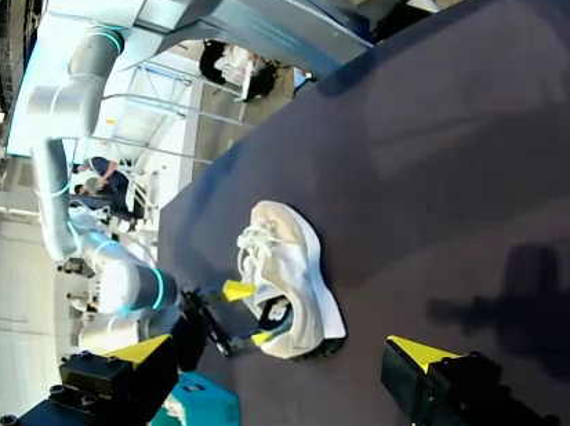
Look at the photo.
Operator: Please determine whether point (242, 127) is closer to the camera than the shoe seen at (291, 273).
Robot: No
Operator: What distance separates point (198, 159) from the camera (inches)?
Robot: 107.2
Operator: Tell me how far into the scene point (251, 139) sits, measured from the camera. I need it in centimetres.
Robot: 71.0
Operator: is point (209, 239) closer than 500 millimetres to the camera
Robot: No
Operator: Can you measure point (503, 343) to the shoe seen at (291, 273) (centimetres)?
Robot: 30.1
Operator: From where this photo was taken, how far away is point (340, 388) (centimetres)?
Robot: 39.0
